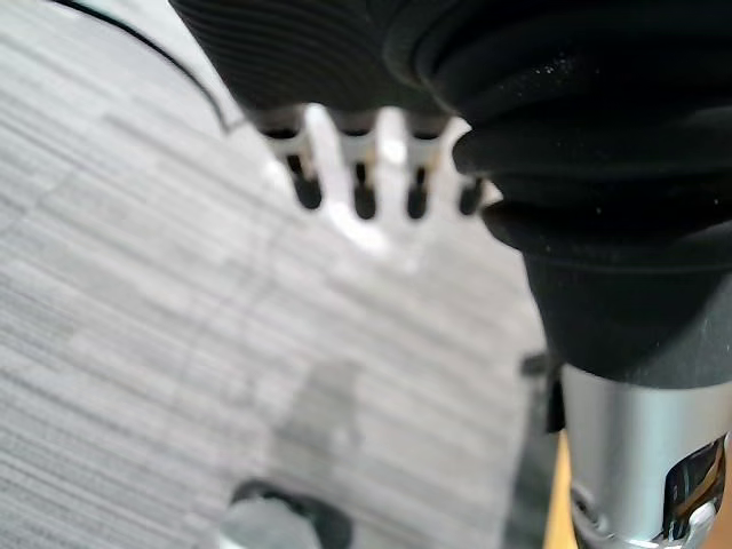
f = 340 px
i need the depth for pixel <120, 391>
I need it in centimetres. ~50.0 cm
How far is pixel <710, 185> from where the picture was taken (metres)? ~0.053 m
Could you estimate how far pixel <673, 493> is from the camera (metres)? ~0.076 m
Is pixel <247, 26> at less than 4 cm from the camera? no
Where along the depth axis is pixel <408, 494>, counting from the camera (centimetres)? ~58.7 cm
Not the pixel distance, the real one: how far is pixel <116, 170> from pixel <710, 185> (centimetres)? ~77.8 cm
